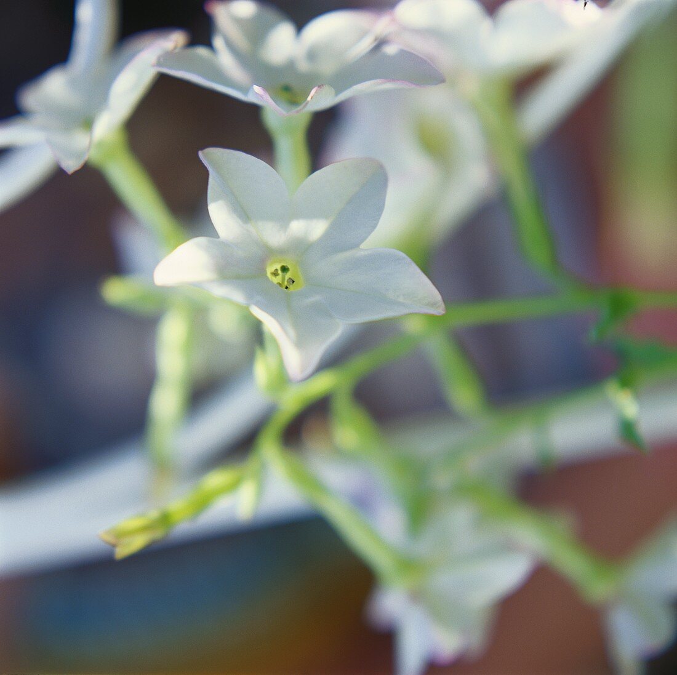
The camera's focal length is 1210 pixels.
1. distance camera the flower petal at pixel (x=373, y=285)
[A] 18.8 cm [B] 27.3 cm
[A] 18.8 cm
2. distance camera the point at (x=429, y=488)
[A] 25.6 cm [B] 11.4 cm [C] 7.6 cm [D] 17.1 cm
[A] 25.6 cm
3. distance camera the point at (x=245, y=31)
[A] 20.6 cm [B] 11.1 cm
[A] 20.6 cm
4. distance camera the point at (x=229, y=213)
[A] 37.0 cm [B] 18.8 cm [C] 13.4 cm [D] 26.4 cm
[B] 18.8 cm
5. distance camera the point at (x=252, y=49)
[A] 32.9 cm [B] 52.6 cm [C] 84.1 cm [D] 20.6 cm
[D] 20.6 cm
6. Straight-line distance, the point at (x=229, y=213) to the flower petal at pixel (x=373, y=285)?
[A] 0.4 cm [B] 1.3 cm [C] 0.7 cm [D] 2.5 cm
[D] 2.5 cm
